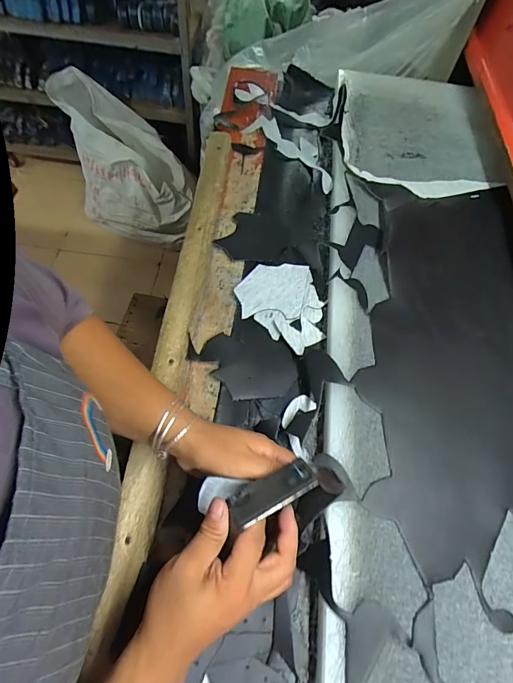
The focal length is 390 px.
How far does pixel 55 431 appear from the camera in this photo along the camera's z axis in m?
0.242

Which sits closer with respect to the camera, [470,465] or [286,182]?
[470,465]

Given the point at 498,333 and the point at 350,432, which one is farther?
the point at 498,333

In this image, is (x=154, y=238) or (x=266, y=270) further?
(x=154, y=238)

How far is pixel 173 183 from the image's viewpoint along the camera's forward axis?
61.33 inches

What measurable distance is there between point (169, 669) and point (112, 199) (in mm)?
1546

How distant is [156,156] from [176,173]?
0.313 feet

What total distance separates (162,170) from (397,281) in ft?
4.190

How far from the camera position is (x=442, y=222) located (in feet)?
2.138

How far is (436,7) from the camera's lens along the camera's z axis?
79.2cm

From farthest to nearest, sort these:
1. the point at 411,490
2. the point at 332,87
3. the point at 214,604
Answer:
the point at 332,87
the point at 411,490
the point at 214,604

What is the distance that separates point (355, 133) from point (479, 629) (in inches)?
31.25

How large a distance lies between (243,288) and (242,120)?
1.304 ft

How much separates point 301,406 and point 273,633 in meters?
0.251

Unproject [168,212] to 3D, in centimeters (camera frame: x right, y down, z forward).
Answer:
(-35.3, -51.9, 154.8)

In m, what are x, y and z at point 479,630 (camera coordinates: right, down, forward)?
(0.226, 0.292, 0.390)

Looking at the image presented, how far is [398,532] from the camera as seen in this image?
429mm

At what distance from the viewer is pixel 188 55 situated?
4.222 feet

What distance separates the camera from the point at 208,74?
125.7cm

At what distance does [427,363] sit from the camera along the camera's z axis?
52.5 cm

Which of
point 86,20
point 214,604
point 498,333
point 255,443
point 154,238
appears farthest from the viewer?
point 154,238

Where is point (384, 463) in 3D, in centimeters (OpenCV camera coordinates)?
(15.5, 14.8, 46.7)

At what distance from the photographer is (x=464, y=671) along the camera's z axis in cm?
37.3
